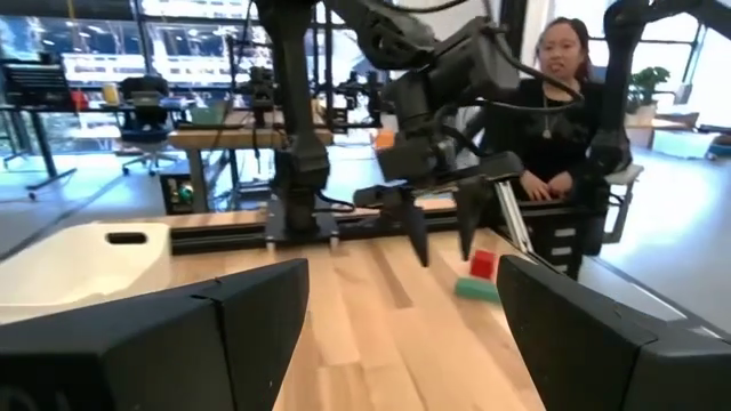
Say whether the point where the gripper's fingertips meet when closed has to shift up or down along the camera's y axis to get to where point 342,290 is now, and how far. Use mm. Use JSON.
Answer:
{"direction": "down", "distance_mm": 94}

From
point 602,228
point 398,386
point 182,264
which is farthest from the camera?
point 602,228

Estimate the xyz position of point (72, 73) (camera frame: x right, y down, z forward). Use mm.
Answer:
(-2812, -1285, 3466)

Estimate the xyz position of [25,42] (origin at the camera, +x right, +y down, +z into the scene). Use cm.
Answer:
(-309.1, -149.7, 330.3)

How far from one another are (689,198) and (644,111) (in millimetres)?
1120

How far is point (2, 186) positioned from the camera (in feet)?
10.69

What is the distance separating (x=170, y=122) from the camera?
11.468 ft

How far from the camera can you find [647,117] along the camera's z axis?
337.6 centimetres

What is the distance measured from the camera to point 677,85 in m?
4.35

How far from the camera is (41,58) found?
3196mm

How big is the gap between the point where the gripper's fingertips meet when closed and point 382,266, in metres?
0.48

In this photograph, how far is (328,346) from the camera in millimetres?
411

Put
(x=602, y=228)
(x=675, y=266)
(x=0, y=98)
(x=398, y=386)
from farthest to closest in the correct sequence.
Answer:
1. (x=0, y=98)
2. (x=675, y=266)
3. (x=602, y=228)
4. (x=398, y=386)

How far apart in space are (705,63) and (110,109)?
626.5 cm

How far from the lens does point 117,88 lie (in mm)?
3333

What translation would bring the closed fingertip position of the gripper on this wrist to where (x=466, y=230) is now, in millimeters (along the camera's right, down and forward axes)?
(90, 2, 271)

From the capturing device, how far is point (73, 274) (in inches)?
19.40

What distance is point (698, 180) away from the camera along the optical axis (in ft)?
14.00

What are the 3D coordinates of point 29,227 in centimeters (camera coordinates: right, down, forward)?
(-240.5, 13.1, 258.8)

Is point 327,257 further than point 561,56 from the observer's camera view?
No

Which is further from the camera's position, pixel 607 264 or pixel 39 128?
pixel 39 128

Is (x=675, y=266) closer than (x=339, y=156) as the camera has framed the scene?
Yes

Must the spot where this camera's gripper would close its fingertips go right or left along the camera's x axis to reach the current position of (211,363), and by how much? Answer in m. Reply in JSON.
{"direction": "left", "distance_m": 0.034}

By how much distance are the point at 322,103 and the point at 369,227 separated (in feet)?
5.40

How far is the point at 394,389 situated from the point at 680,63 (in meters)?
5.67

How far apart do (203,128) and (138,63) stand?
2.54 metres

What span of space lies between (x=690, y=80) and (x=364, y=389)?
5723 millimetres
